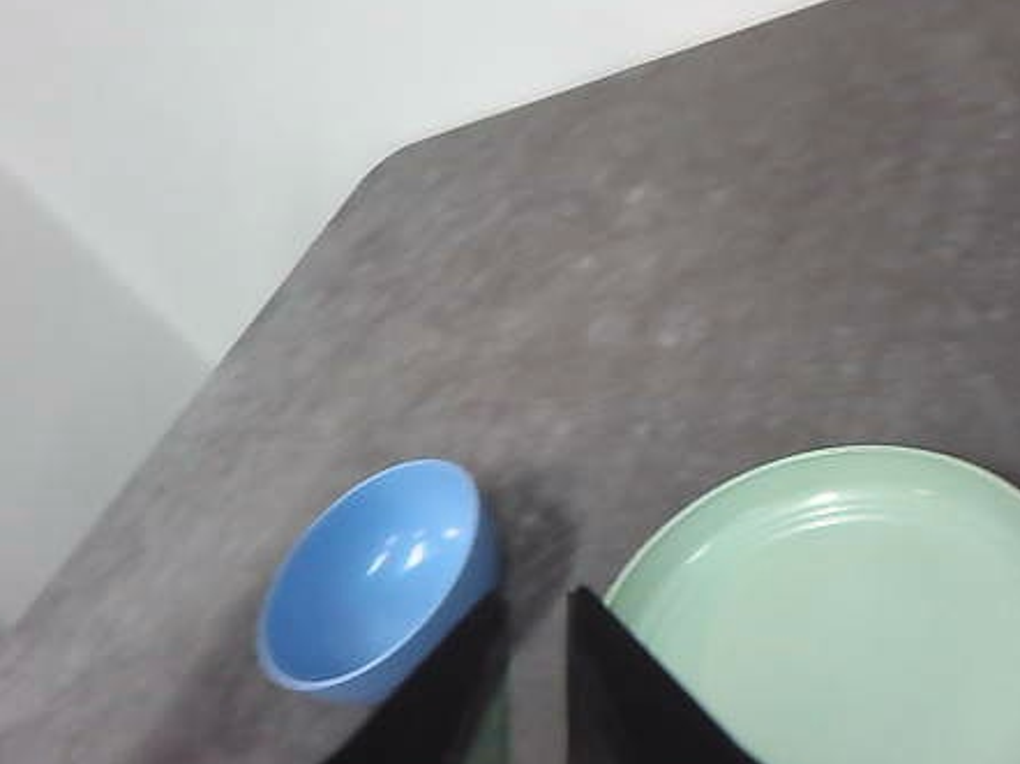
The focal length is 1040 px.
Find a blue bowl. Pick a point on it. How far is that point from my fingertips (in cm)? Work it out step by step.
Where the fingertips would meet: pixel (541, 625), depth ≈ 12.3 cm
Blue bowl: pixel (388, 568), depth ≈ 57.4 cm
Ahead = object depth − fingertip depth = 57.4 − 12.3 = 45.1 cm
Right of the fingertips ≈ -8.1 cm
Down from the fingertips ≈ 7.7 cm
Straight-line distance = √(ahead² + right² + down²) = √(45.1² + (-8.1)² + 7.7²) = 46.5 cm
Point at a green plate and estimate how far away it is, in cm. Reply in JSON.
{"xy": [880, 619], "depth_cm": 40.0}
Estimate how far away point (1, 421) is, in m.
1.402
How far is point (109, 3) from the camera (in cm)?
108.7
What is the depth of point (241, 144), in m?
1.183
